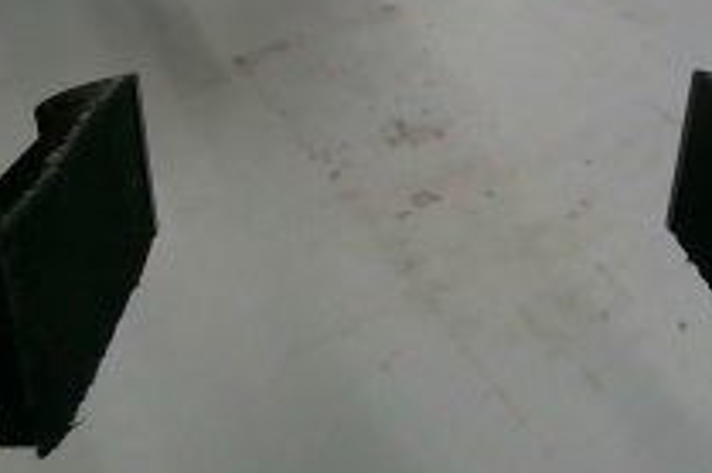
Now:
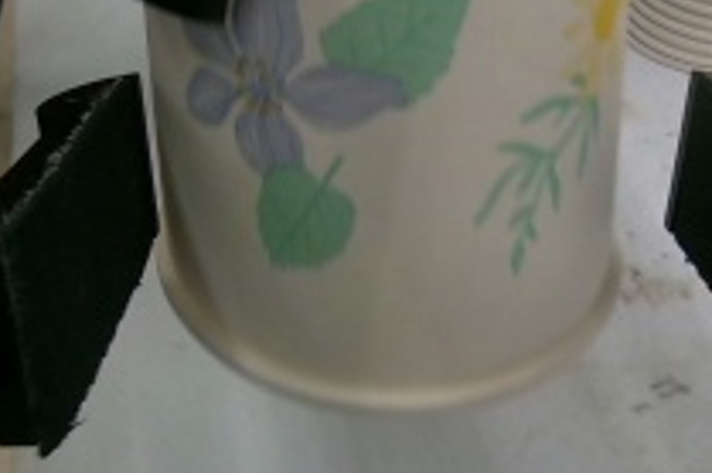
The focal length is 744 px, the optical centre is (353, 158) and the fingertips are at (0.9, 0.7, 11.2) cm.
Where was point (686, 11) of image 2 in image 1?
out of view
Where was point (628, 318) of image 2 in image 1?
[394, 157]
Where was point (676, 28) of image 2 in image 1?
out of view
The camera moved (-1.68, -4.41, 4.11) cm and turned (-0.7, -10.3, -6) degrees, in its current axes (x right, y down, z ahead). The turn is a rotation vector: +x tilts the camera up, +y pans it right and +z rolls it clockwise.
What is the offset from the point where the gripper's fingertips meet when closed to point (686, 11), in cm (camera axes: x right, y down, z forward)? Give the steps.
In image 1: out of view, so can't triangulate
Estimated depth ≈ 26.2 cm
Right of the camera = (x - centre x) * depth / focal length = (686 - 353) * 26.2 / 744 = 11.7 cm
Down from the camera = (y - centre y) * depth / focal length = (11 - 158) * 26.2 / 744 = -5.2 cm
From the fingertips = (right, down, depth) - fingertips = (11.7, -5.2, 26.2) - (0.9, 0.7, 11.2) = (10.8, -5.9, 15.0) cm
Between the fingers? no
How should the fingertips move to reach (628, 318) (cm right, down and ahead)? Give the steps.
In image 1: (394, 157)
Lens distortion: small
Without the rotation = (394, 157) rotated by (0.7, 10.3, 6) degrees = (531, 159)
Disparity in y = 159 - 318 = -159 px
Pixels from centre = 159 - 158 = 1 px
Depth = (focal length * move down - pixels from centre * move ahead) / disparity = (744 * (-4.41) - 1 * 4.11) / (-159) = (-3281.04 - 4.11) / (-159) = -3285.15 / (-159) = 20.7 cm
Right of the camera = (x - centre x) * depth / focal length = (628 - 353) * 20.7 / 744 = 7.7 cm
Down from the camera = (y - centre y) * depth / focal length = (318 - 158) * 20.7 / 744 = 4.5 cm
From the fingertips = (right, down, depth) - fingertips = (7.7, 4.5, 20.7) - (0.9, 0.7, 11.2) = (6.8, 3.8, 9.5) cm
Between the fingers? no
